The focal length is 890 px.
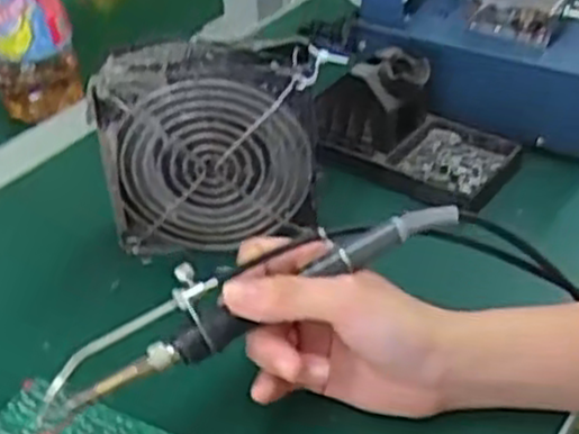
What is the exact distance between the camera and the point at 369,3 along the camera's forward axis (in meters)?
0.642

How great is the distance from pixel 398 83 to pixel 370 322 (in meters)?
0.222

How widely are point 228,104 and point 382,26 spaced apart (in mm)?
201

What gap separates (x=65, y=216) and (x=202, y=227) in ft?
0.346

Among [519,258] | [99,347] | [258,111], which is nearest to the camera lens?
[99,347]

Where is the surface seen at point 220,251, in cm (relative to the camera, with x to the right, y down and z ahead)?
(-4.2, 2.1, 54.8)

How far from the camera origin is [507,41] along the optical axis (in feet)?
1.988

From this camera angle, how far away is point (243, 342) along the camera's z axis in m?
0.424

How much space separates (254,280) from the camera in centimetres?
40.8

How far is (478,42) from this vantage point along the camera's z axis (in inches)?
23.82

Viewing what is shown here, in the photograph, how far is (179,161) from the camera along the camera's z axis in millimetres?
510

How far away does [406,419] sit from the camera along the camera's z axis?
432 mm

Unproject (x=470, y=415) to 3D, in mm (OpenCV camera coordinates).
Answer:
(89, 97, 433)

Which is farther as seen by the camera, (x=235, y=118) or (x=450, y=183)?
(x=450, y=183)

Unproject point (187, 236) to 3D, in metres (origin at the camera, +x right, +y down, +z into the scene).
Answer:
(-0.061, 0.012, 0.542)

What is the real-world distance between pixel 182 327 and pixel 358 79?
241 millimetres

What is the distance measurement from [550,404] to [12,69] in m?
0.459

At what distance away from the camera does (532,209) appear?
0.581 metres

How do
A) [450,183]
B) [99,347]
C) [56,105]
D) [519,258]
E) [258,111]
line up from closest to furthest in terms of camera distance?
[99,347] → [519,258] → [258,111] → [450,183] → [56,105]

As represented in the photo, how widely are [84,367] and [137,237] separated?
141mm

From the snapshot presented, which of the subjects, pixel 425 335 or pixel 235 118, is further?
pixel 235 118

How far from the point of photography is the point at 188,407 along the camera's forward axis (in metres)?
0.426

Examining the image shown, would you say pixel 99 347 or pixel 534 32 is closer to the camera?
pixel 99 347
